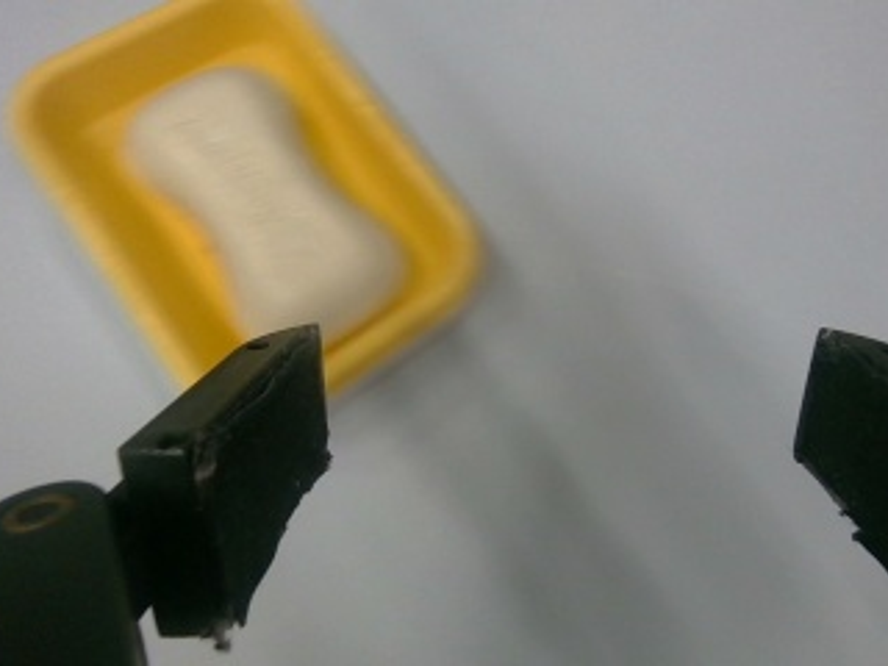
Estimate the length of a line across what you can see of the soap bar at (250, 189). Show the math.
Actual size ≈ 8.7 cm
Edge pixels: (175, 83), (349, 327)
Size in pixels = sqrt((349 - 175)^2 + (327 - 83)^2) = 300 px
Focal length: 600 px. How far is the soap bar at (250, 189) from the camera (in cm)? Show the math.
Distance = focal length * actual size / size in pixels = 600 * 8.7 / 300 = 17.4 cm
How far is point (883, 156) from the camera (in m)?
0.25
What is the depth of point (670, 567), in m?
0.20
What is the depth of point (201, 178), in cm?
16.8
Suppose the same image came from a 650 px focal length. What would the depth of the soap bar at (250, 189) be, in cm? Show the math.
Distance = focal length * actual size / size in pixels = 650 * 8.7 / 300 = 18.8 cm
